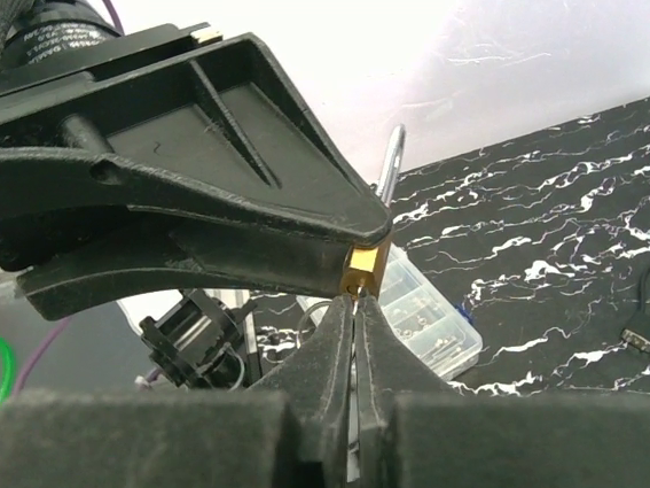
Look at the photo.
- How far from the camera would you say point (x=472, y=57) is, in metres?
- Roughly 0.709 m.
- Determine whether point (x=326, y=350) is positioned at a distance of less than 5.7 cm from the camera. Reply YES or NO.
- NO.
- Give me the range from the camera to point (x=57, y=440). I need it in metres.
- Roughly 0.033 m.
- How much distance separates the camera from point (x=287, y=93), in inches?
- Roughly 6.2 in.
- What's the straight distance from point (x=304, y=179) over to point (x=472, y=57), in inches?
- Roughly 25.6 in.
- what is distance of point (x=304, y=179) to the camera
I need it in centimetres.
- Roughly 15.1 cm.
